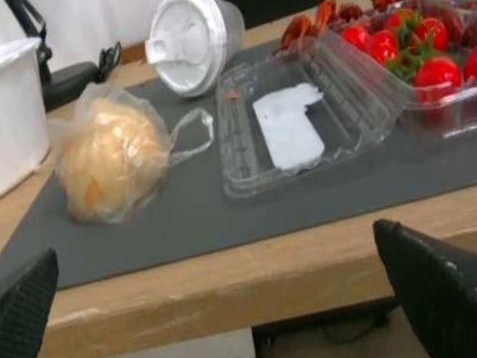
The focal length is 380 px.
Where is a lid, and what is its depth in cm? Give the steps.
Position in the image: (185, 47)
Edges: (151, 28), (225, 52)
Size in pixels = sqrt((225 - 151)^2 + (52 - 28)^2) = 78 px
Real size: about 8.7 cm
Depth = focal length * real size / size in pixels = 380 * 8.7 / 78 = 42.4 cm
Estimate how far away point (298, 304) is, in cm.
19.2
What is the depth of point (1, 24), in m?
0.800
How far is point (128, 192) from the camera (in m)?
0.271
